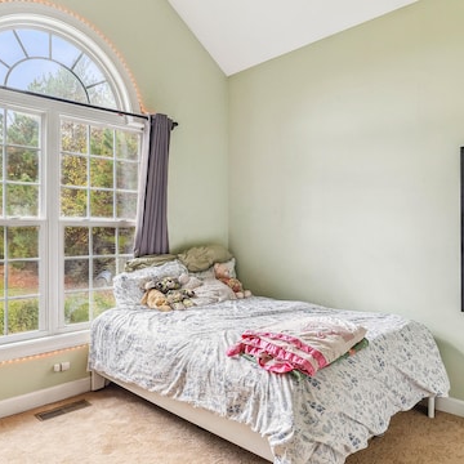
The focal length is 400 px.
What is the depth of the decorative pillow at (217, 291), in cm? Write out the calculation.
Endpoints: (193, 301), (235, 293)
Actual size ~ 34.4 cm
Size in pixels = sqrt((235 - 193)**2 + (301 - 293)**2) = 43 px
Distance from the camera = focal length * actual size / size in pixels = 400 * 34.4 / 43 = 320.0 cm
